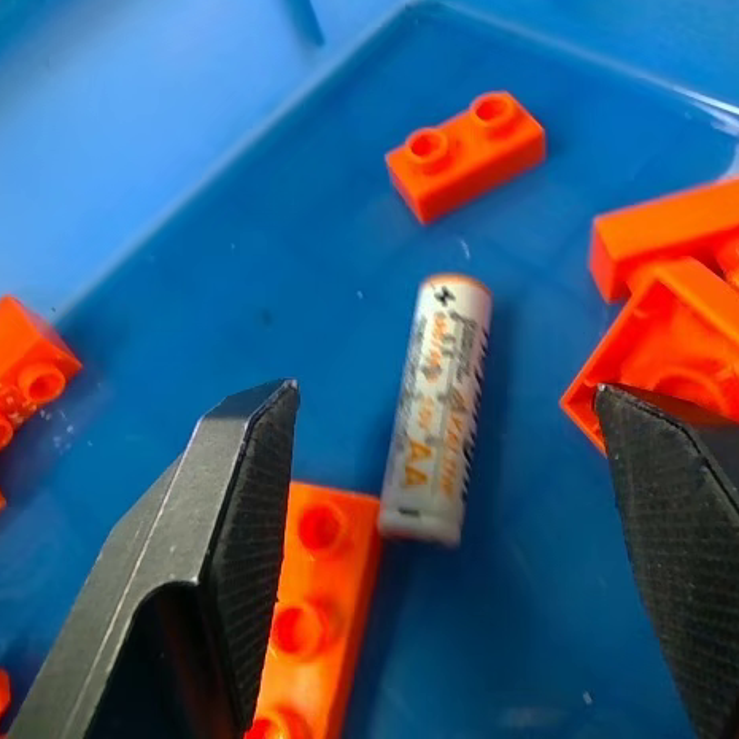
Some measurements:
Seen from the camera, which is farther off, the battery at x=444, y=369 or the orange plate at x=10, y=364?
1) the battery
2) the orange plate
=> 2) the orange plate
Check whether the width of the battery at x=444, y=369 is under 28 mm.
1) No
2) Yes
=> 2) Yes
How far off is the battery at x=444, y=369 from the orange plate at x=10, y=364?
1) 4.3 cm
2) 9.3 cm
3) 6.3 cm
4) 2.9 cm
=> 2) 9.3 cm
